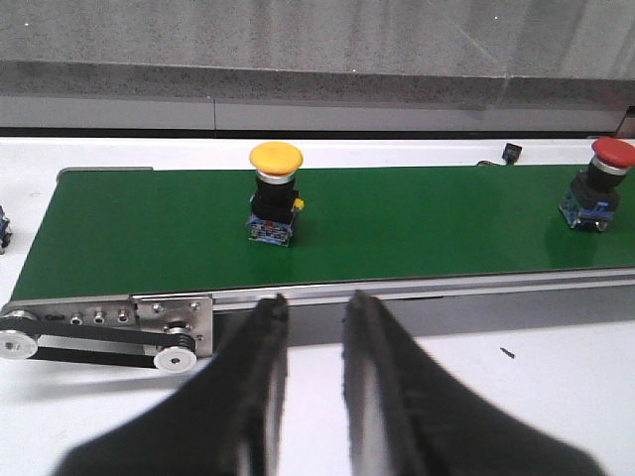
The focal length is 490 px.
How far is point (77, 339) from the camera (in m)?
0.333
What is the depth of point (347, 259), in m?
0.375
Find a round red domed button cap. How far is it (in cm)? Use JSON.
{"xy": [616, 153], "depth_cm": 40.2}
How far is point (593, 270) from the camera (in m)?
0.398
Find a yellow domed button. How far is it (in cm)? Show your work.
Pixel: (272, 158)
Edges: (250, 158), (302, 158)
Size in the image = 302 - 250 = 52 px
Physical size ≈ 3.7 cm
Distance from the camera = focal length * physical size / size in the image = 490 * 3.7 / 52 = 34.9 cm
